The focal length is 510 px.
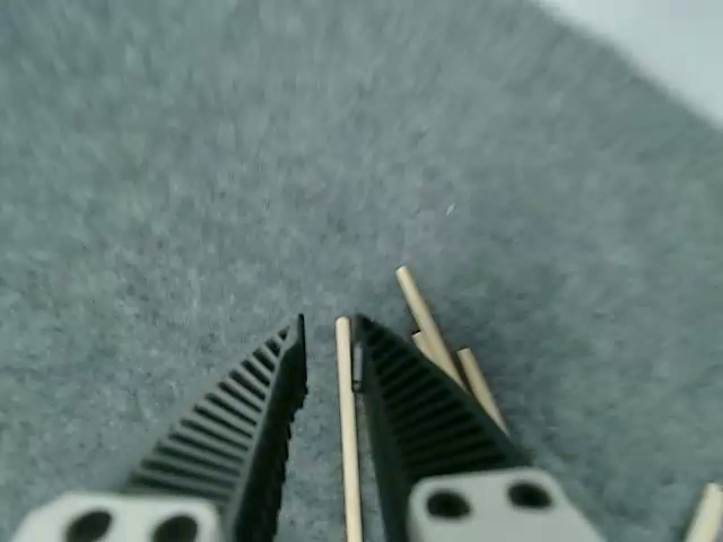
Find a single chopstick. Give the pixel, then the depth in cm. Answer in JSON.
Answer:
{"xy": [348, 440], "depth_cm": 21.3}

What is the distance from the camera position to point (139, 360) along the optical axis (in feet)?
0.685

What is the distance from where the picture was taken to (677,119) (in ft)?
0.972

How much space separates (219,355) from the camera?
21.5 centimetres

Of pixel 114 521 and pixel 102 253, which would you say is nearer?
pixel 114 521

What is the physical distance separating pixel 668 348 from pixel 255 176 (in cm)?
21.8

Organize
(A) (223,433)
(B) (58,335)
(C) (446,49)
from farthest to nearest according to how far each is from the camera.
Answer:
(C) (446,49) > (B) (58,335) > (A) (223,433)

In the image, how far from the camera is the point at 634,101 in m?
0.294

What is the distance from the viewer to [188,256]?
224 mm

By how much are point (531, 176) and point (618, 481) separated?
0.151 metres

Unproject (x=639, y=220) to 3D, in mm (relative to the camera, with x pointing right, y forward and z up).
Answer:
(148, 272, 28)

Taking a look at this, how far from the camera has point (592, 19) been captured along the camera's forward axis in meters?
0.298

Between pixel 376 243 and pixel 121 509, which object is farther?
pixel 376 243

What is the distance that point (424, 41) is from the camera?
0.280 m

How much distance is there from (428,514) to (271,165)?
0.649 feet

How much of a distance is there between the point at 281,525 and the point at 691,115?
311 mm

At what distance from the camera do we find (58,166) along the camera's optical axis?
0.740 feet

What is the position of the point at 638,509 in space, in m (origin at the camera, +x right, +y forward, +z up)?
(0.125, 0.229, -0.106)
